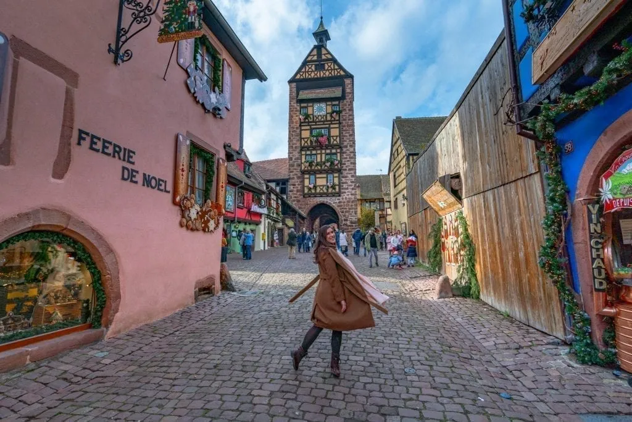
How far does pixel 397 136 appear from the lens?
23688 millimetres

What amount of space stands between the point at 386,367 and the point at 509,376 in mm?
1281

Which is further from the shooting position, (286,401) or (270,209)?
(270,209)

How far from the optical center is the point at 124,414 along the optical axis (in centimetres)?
260

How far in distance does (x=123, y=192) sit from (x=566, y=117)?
5.99 meters

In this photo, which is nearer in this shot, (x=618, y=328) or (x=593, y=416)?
(x=593, y=416)

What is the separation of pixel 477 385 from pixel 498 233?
10.8 feet

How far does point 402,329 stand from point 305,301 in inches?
97.1

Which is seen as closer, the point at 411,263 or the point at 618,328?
the point at 618,328

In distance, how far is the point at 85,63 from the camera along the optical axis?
4.07m

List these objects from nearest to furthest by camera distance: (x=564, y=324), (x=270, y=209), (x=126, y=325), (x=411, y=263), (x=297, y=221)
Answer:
(x=564, y=324) < (x=126, y=325) < (x=411, y=263) < (x=270, y=209) < (x=297, y=221)

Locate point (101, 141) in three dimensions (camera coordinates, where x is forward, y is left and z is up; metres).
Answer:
(4.28, 2.92, 0.95)

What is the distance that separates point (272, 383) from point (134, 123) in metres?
4.29

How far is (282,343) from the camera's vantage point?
4.21 m

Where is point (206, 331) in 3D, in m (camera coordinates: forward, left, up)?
(4.82, 1.68, -1.84)

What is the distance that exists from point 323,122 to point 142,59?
91.4ft

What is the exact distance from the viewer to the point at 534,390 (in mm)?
3031

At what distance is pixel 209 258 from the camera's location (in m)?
7.26

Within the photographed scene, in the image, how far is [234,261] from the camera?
1472 cm

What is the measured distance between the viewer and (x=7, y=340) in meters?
3.34

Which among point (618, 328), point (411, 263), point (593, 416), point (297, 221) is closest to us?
point (593, 416)

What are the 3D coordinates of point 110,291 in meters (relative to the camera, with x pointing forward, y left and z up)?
(4.38, 2.86, -1.11)

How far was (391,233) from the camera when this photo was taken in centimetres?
1892
